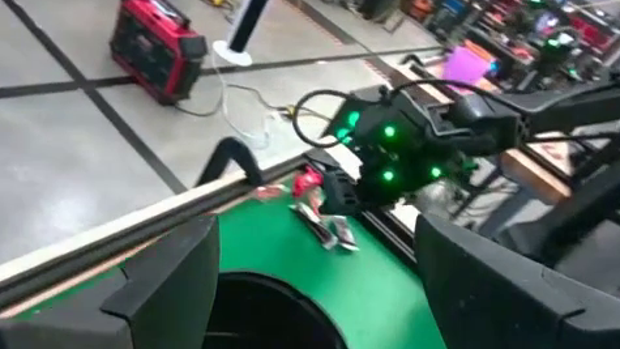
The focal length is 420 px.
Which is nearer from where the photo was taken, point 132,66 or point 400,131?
point 400,131

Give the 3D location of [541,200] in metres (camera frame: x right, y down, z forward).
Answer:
(0.797, 0.089, 1.510)

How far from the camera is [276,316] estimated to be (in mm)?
375

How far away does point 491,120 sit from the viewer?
479 mm

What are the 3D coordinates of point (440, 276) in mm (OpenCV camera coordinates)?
(28, 22, 95)

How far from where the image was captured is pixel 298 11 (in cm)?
483.3

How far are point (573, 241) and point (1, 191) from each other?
1.626 metres

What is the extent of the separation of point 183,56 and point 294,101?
114.5 cm

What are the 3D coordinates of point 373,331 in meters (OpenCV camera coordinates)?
(0.083, 0.207, 0.570)

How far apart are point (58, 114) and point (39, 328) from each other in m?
2.084

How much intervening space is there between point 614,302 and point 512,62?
8.884 ft

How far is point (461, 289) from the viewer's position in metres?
0.087

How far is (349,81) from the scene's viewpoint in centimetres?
391.4

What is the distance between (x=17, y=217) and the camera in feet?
4.429

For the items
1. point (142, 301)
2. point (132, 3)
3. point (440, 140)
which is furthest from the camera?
point (132, 3)

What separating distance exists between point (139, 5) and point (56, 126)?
0.779 meters

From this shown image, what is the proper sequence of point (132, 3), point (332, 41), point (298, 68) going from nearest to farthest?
point (132, 3)
point (298, 68)
point (332, 41)

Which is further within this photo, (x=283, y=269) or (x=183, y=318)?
(x=283, y=269)

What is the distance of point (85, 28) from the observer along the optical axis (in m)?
2.425

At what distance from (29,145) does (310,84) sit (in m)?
2.236

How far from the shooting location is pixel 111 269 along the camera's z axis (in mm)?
436

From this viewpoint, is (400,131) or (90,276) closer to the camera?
(90,276)

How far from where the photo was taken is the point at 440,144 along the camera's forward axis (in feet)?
1.627
